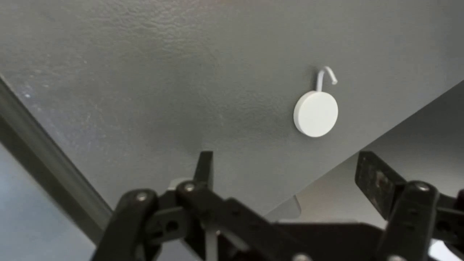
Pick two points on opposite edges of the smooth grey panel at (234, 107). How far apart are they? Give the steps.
True size ~ 28.9 cm
Opposite edges: (26, 107), (422, 107)
Size in the image = 422 - 26 = 396 px
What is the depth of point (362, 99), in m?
0.210
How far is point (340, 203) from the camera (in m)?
0.246
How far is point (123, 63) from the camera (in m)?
0.152
